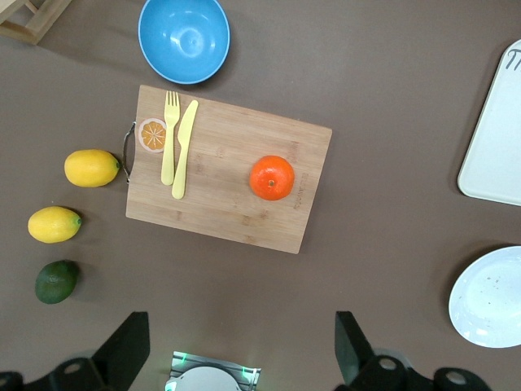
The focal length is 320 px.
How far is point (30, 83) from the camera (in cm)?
52.6
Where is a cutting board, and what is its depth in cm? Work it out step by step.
Location: (220, 207)
Opposite edges: (135, 150), (315, 192)
Size in the image = sqrt((315 - 135)**2 + (192 - 150)**2) = 185 px
Actual size ~ 32.3 cm
Distance = focal length * actual size / size in the image = 320 * 32.3 / 185 = 55.9 cm
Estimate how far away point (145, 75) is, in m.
0.521
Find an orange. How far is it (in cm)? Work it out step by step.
Location: (272, 175)
Opposite edges: (250, 177), (294, 177)
Size in the image = 294 - 250 = 44 px
Actual size ~ 7.0 cm
Distance = focal length * actual size / size in the image = 320 * 7.0 / 44 = 50.9 cm
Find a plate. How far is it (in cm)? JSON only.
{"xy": [485, 295], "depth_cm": 62.1}
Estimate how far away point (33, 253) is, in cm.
61.0
